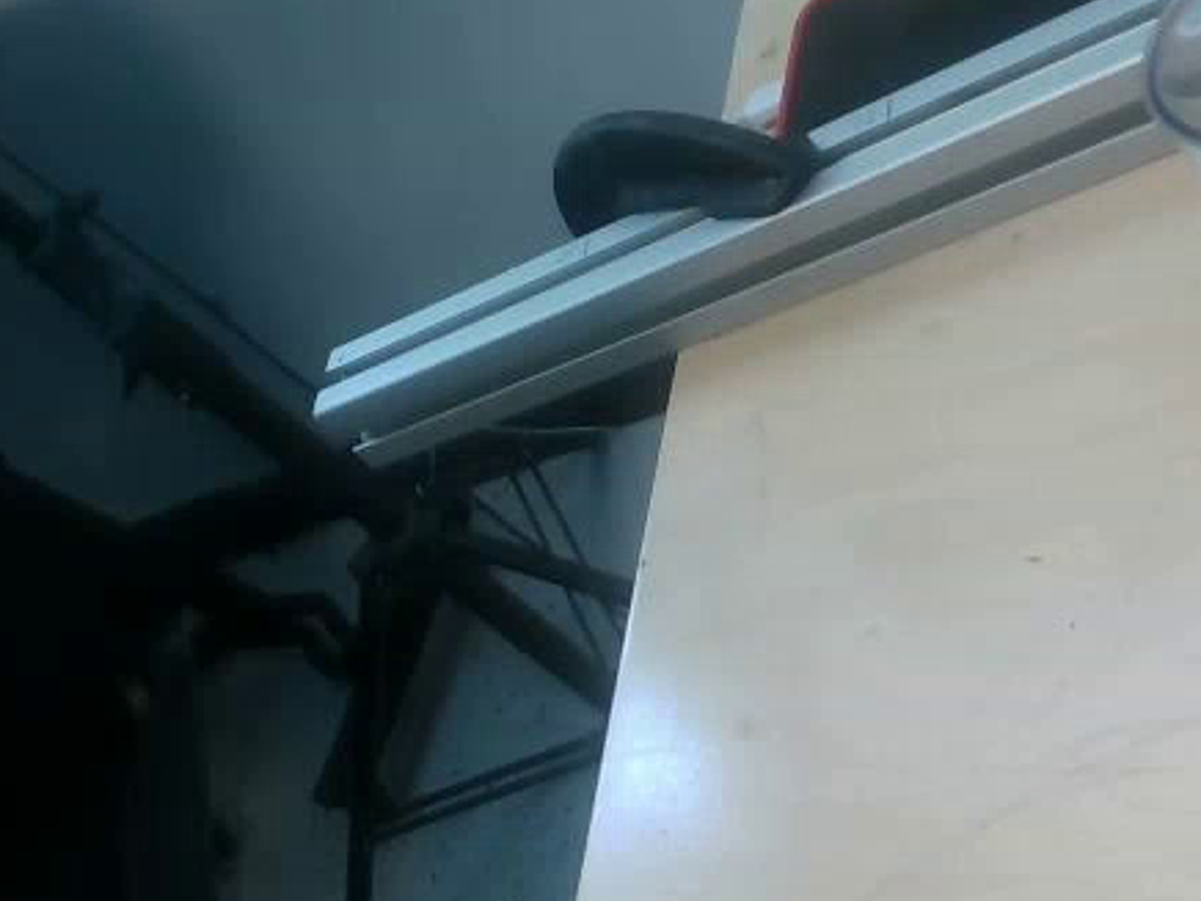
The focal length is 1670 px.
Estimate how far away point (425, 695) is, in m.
1.775
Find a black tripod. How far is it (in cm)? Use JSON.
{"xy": [364, 753], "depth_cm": 170.4}
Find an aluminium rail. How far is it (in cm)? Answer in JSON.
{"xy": [855, 199], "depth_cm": 43.0}
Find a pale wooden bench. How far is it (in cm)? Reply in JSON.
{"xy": [995, 839], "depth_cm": 32.8}
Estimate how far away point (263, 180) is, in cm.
149.1
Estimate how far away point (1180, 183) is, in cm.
39.3
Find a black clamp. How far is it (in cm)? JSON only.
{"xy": [665, 169], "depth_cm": 45.3}
